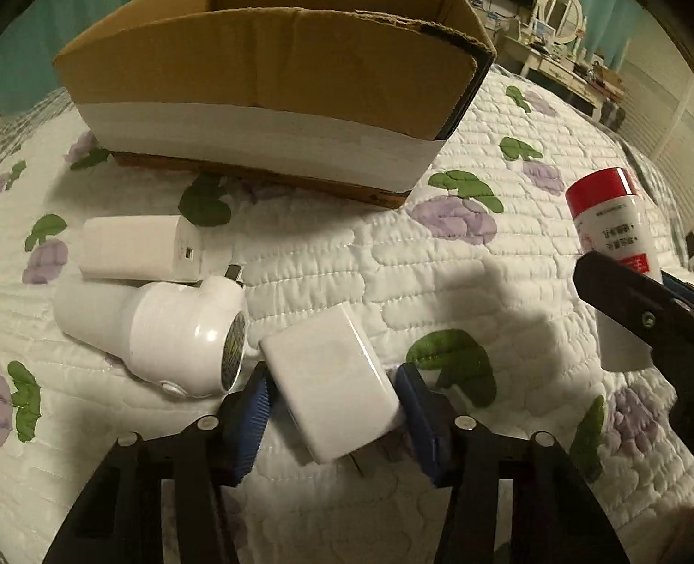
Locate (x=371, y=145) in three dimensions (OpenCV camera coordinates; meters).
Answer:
(0.011, -0.059, 0.112)

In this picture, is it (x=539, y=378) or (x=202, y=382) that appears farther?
(x=539, y=378)

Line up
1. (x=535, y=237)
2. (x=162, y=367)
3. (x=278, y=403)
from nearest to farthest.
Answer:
1. (x=162, y=367)
2. (x=278, y=403)
3. (x=535, y=237)

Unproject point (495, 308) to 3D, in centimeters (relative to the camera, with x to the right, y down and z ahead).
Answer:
(7.5, 1.2, 12.9)

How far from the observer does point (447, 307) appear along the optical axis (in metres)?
0.127

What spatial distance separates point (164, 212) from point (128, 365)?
0.095 m

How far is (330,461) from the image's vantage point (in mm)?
87

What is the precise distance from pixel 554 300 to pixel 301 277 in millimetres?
142

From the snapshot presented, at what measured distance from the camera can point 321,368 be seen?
3.74 inches

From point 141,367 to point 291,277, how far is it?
7.6 cm

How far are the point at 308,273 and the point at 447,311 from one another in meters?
0.067

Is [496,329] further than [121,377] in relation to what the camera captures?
Yes

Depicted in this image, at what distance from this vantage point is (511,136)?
0.628ft

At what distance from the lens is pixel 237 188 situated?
0.496 feet

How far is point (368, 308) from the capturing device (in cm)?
12.4

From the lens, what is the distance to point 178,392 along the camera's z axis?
8.2cm

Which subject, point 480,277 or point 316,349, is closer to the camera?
point 316,349

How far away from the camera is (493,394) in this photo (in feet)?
0.367

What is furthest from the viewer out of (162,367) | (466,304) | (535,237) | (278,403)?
(535,237)

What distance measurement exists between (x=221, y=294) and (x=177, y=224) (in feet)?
0.112

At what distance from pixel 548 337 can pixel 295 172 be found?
0.520 ft

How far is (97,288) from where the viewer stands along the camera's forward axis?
88 mm

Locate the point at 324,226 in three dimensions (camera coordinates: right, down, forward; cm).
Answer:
(-1.1, -2.9, 14.4)
